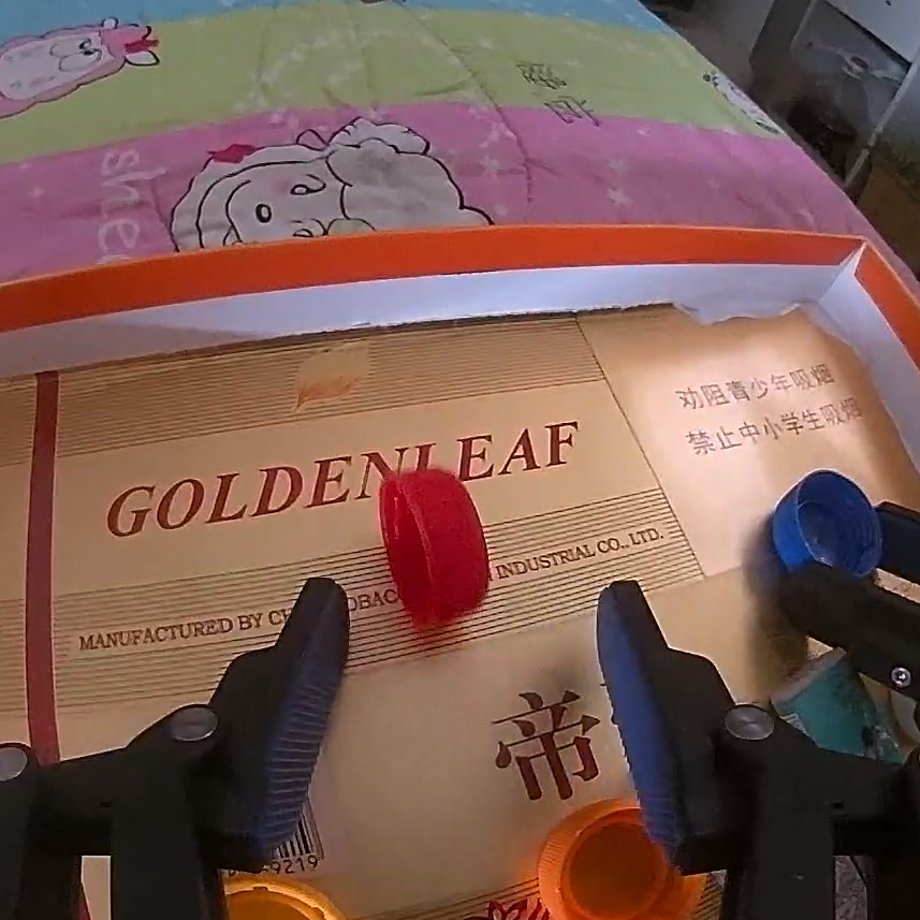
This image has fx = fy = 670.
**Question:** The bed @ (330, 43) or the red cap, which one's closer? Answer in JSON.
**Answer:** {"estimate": "red cap"}

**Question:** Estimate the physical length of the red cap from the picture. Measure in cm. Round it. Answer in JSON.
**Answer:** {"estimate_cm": 3}

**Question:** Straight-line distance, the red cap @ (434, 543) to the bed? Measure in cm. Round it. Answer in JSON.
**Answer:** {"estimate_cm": 27}

